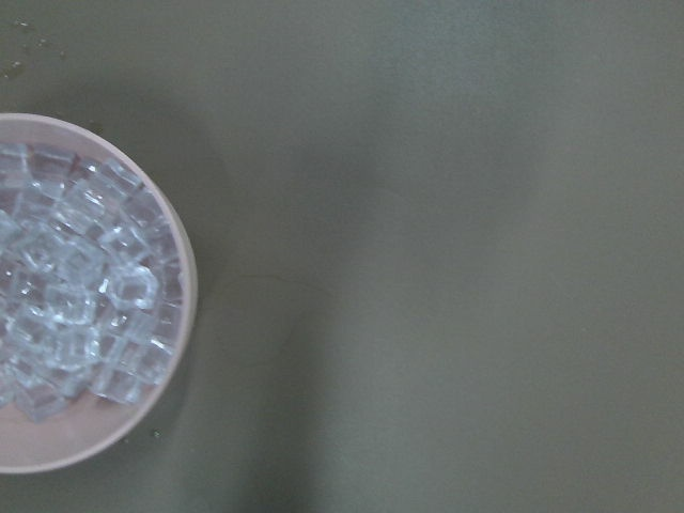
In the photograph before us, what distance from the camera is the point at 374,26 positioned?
358 millimetres

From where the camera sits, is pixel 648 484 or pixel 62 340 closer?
pixel 62 340

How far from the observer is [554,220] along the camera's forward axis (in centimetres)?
35.6

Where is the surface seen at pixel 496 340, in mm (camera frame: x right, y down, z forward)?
(111, 62, 357)

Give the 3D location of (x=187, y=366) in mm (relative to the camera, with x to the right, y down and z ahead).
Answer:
(-114, 82, 363)

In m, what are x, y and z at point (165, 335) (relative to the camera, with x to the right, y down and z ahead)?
(-0.110, 0.050, 0.305)

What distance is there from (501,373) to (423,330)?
2.52 inches

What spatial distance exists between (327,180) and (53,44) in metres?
0.226

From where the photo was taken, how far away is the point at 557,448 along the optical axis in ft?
1.170

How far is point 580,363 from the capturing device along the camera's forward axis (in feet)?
1.167

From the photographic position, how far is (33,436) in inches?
12.20

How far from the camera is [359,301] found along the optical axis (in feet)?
1.178

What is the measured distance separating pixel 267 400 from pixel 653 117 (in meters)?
0.346

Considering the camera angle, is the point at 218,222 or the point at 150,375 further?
the point at 218,222

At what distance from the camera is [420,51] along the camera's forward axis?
357mm

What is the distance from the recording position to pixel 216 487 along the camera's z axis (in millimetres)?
363

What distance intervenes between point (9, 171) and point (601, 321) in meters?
0.406

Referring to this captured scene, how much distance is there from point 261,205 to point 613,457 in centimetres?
31.4

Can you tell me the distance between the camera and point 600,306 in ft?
1.165

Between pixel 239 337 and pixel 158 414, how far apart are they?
83 millimetres
